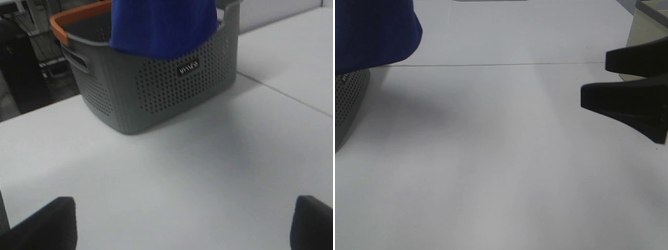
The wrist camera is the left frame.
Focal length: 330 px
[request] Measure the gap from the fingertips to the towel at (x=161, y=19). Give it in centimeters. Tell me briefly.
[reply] From the fingertips, the distance to the towel at (x=161, y=19) comes to 38.0cm.
